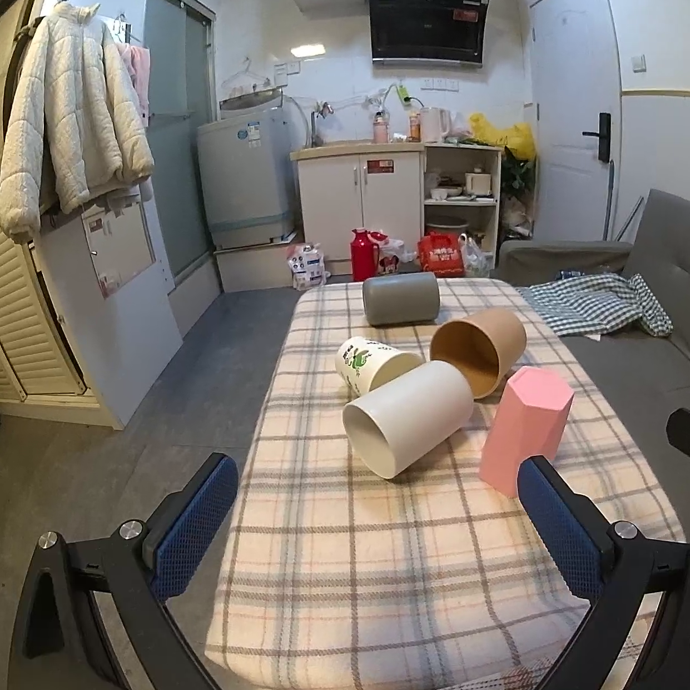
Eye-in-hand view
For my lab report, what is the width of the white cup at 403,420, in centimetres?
6.6 cm
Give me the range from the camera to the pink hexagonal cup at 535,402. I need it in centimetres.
21.9 cm
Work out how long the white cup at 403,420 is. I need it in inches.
4.7 in
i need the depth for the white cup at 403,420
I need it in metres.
0.259 m
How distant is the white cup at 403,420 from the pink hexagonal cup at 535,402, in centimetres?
10.0 cm
